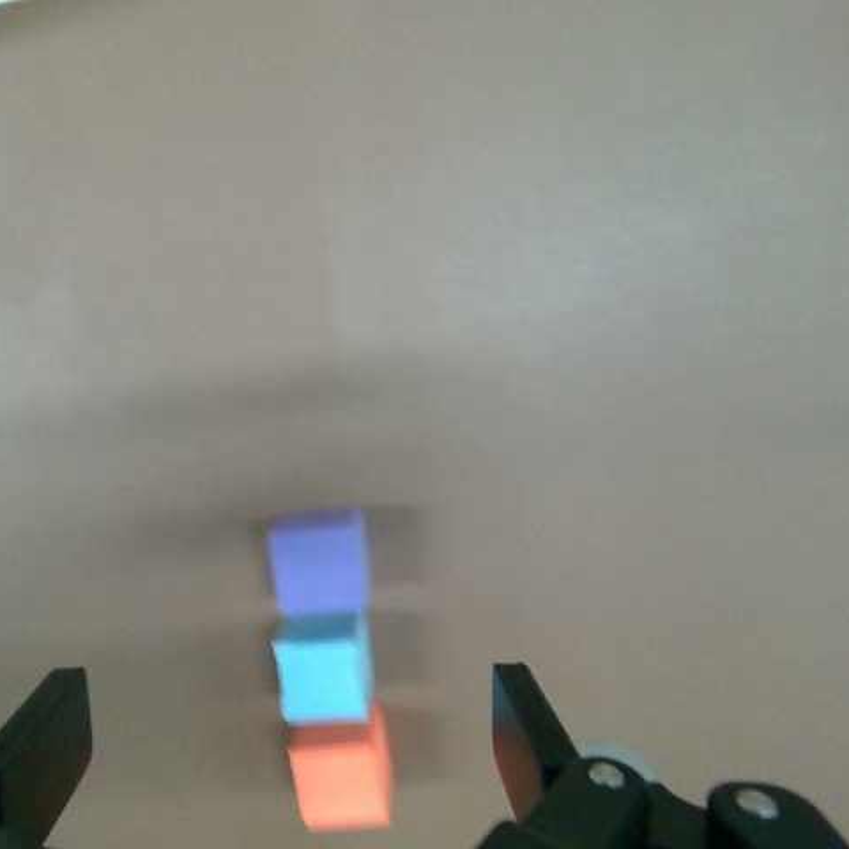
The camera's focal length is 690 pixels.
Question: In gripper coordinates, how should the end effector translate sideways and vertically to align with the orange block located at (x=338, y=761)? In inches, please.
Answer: right by 0.6 inches, down by 8.8 inches

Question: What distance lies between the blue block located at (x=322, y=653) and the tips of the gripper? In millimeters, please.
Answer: 336 millimeters

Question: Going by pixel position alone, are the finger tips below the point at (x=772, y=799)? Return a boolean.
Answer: false

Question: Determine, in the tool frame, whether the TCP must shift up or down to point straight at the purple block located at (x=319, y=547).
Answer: down

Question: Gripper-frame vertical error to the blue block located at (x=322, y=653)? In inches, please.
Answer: down by 5.4 inches

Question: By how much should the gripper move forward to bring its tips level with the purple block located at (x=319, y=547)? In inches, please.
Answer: 12.2 inches

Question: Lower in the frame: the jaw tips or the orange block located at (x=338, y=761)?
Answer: the orange block located at (x=338, y=761)

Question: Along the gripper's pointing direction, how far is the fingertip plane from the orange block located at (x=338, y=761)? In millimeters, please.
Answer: 313 millimeters

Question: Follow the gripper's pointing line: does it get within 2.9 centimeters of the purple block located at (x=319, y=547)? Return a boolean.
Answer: false

